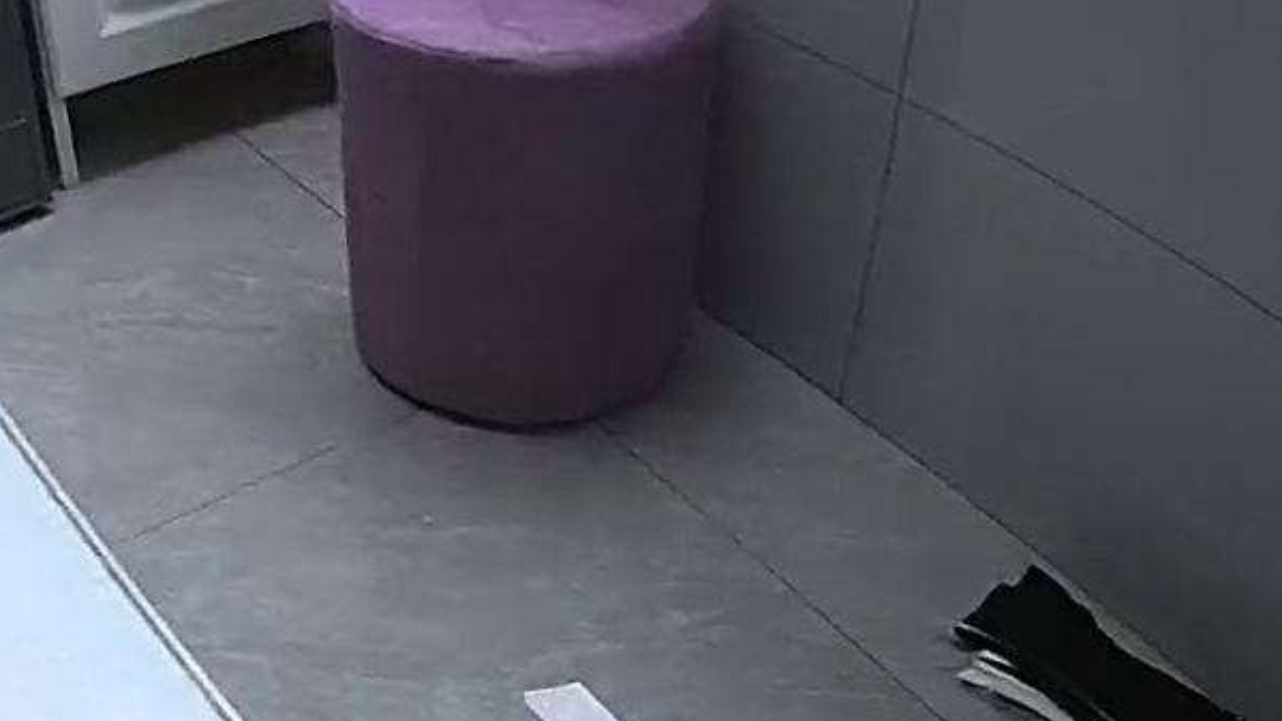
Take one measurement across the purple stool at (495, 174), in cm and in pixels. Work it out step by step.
Real size ≈ 28.2 cm
Endpoints: (345, 174), (703, 174)
Apparent size = 703 - 345 = 358 px
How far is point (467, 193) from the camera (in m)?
0.952
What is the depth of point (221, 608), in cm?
96.6
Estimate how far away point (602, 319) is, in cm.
104.3
